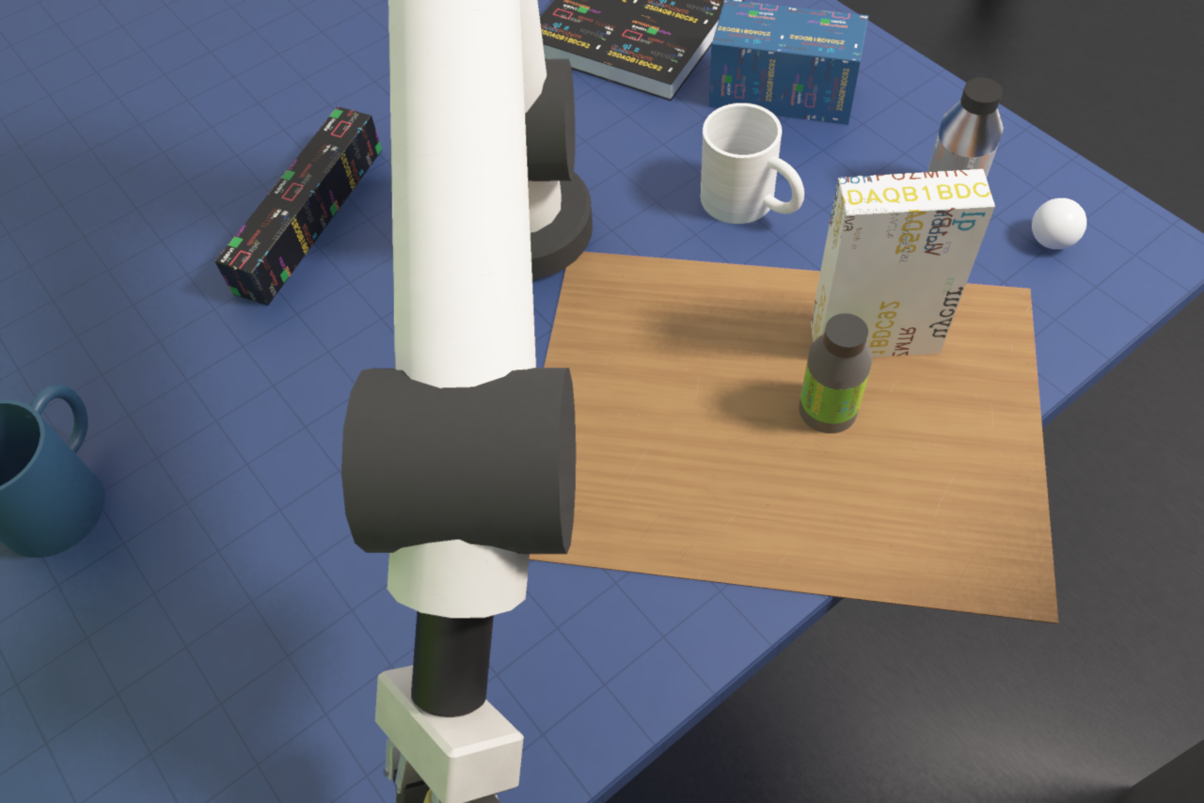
Q: Measure how far the mug @ (744, 176) and the ball @ (1058, 224) are from each other. (Unit: m) Use a full sentence.
A: A straight line from the mug @ (744, 176) to the ball @ (1058, 224) would be 0.263 m long.
Q: Range to the point at (17, 535), in m? Use a full sentence.
A: The z-distance from the camera to the point at (17, 535) is 0.765 m.
Q: Identify the one closer to the camera: the box @ (786, 60) or the point at (298, 593). Use a full sentence.
A: Of the box @ (786, 60) and the point at (298, 593), the lower depth value goes to the point at (298, 593).
Q: how far between the box @ (786, 60) and the point at (820, 325)
(Unit: m) Use a full sentence.
A: The distance from the box @ (786, 60) to the point at (820, 325) is 0.284 m.
Q: Depth estimate for the mug @ (744, 176), please. (Unit: m) Use a full sentence.
A: The depth of the mug @ (744, 176) is 0.895 m.
